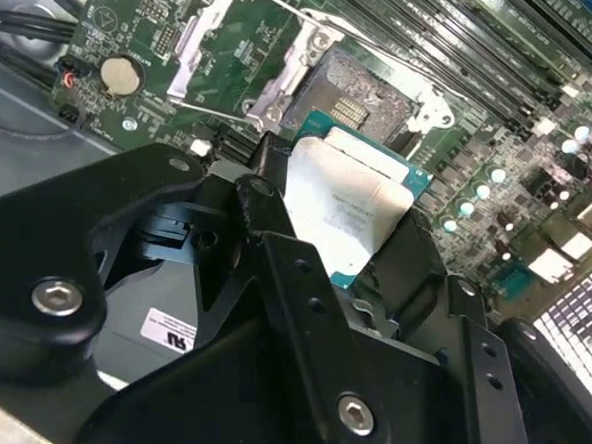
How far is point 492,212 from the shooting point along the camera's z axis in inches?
11.03

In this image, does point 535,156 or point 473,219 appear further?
point 473,219

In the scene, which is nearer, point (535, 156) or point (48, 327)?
point (48, 327)

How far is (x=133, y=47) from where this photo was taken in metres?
0.239

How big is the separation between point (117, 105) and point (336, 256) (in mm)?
169

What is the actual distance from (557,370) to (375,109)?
176 mm

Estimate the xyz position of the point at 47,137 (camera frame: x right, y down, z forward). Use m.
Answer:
(-0.124, -0.042, 0.229)

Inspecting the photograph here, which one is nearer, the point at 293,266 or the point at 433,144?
the point at 293,266

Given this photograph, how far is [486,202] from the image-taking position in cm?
27.7

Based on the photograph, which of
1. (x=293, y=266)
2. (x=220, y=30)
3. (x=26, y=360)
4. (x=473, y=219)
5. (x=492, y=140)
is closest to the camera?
(x=26, y=360)

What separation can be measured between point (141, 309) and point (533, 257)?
0.727ft

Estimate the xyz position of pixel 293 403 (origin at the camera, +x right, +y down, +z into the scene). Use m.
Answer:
(0.000, 0.027, 0.067)

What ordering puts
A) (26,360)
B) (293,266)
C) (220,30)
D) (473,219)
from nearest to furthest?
(26,360), (293,266), (220,30), (473,219)

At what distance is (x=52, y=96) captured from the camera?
0.254m

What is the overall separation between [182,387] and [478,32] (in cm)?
23.0

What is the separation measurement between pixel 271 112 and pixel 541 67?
147 mm

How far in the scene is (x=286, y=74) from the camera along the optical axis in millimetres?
234

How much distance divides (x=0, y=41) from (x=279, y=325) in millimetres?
268

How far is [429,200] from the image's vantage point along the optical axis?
27.1cm

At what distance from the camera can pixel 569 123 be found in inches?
9.83

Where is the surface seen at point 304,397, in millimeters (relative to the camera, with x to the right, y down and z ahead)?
(1, 25, 65)

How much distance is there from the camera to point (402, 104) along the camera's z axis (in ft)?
0.808

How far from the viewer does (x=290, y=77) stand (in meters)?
0.236
